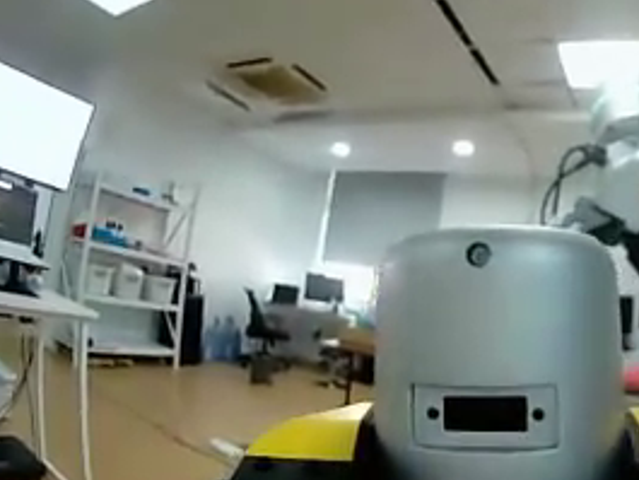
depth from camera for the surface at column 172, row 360 4.72m
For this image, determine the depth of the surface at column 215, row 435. 2.86m
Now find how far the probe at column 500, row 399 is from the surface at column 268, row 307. 5.52m
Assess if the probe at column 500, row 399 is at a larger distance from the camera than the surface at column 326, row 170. no
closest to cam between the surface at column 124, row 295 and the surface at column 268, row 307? the surface at column 124, row 295
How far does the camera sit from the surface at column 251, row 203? 5.63m
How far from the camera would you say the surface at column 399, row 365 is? 0.09m
